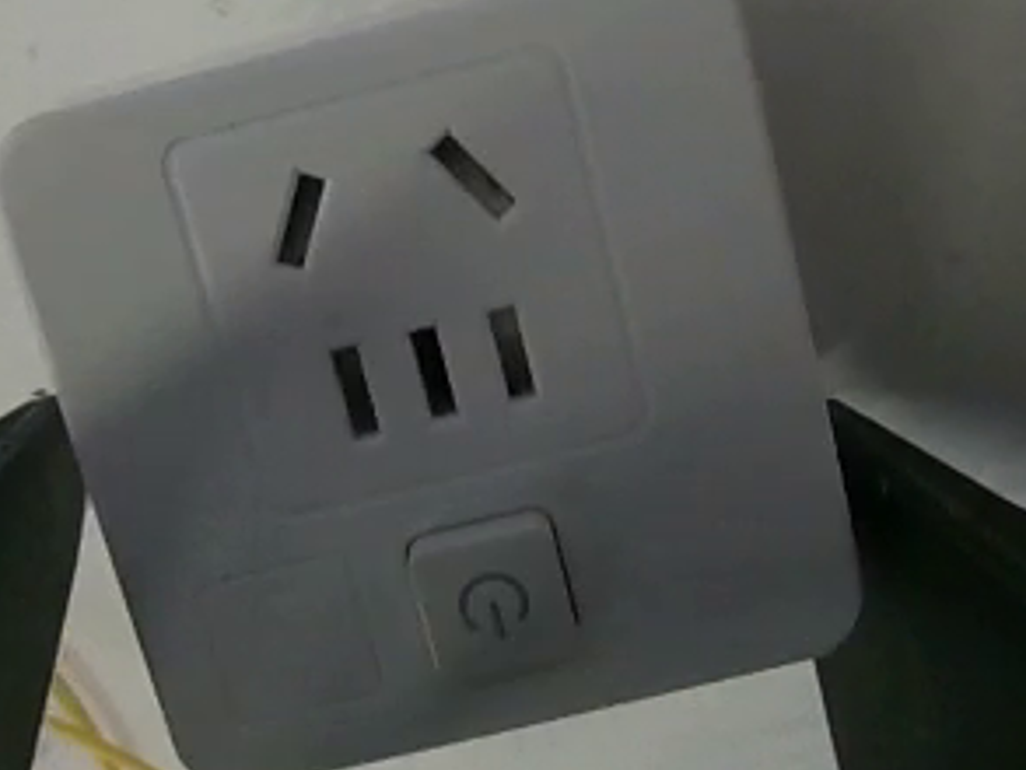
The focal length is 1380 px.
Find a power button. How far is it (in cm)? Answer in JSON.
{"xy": [491, 579], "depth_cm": 11.1}
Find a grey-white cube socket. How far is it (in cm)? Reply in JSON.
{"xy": [421, 309], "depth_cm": 10.7}
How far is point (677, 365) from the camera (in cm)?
10.8
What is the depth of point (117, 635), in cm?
28.1
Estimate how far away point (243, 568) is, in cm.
11.1
